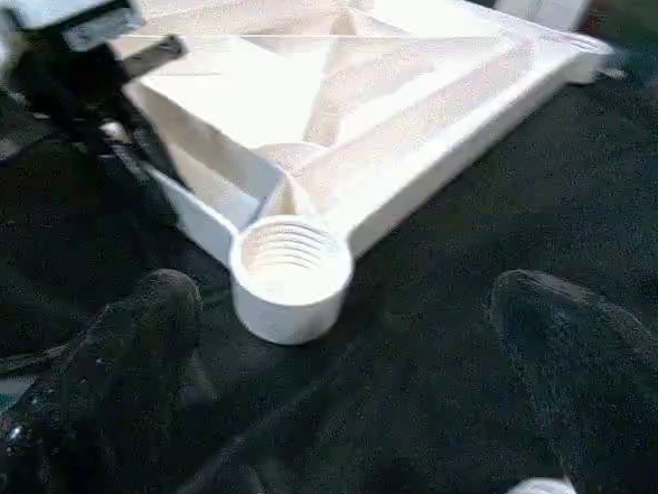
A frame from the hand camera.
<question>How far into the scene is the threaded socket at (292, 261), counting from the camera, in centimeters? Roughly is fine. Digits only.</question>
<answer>22</answer>
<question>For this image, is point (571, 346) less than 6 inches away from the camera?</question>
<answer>yes</answer>
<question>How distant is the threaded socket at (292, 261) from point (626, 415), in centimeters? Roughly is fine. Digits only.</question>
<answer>17</answer>
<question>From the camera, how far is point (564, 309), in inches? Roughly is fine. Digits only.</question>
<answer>3</answer>
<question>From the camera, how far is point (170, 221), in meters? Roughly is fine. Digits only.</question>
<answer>0.26</answer>
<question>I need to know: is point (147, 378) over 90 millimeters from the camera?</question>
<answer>no</answer>
